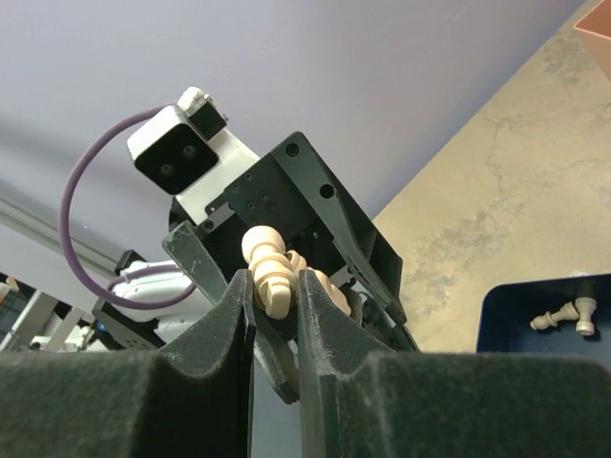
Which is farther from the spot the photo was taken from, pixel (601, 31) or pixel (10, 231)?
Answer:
Pixel (10, 231)
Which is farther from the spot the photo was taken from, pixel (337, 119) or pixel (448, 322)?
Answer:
Pixel (337, 119)
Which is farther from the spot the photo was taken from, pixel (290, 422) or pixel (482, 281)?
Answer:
Pixel (290, 422)
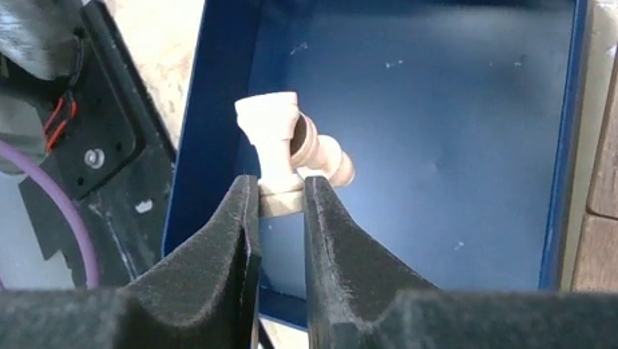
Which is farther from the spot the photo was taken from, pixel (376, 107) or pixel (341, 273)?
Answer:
Pixel (376, 107)
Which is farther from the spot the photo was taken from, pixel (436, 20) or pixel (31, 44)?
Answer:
Pixel (436, 20)
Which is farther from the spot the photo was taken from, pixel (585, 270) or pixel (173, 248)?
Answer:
Pixel (173, 248)
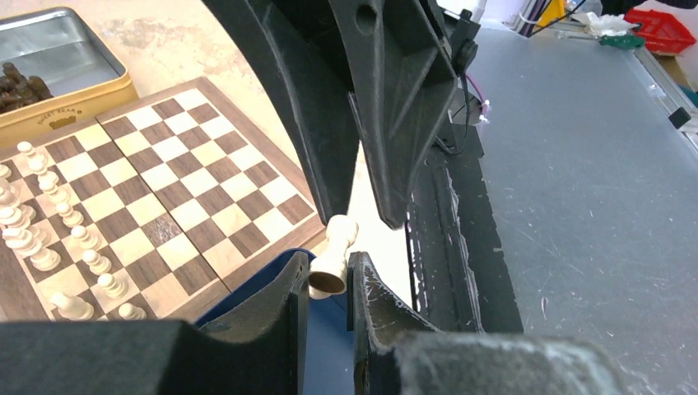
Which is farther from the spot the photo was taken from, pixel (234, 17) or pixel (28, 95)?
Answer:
Pixel (28, 95)
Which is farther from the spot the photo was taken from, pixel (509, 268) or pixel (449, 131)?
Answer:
Pixel (449, 131)
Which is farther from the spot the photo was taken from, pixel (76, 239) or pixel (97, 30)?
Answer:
Pixel (97, 30)
